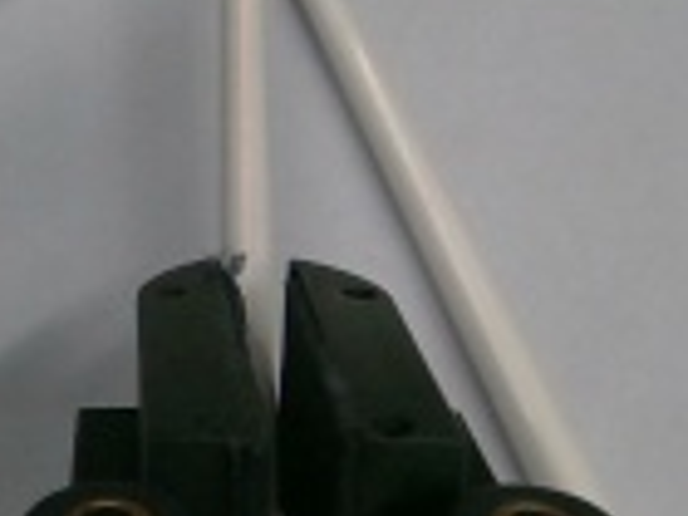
The spot at pixel 582,371 appears at a camera distance of 0.139 metres.
The segment joining the spot at pixel 405,110 and the white chopstick at pixel 243,12 has a length of 0.026 metres.
The distance of the spot at pixel 582,371 from the spot at pixel 454,164 is about 0.031 metres.
The distance between the lens and the white chopstick at pixel 243,12 is 0.146 metres.
The camera is separated from the spot at pixel 636,503 by 0.134 metres.
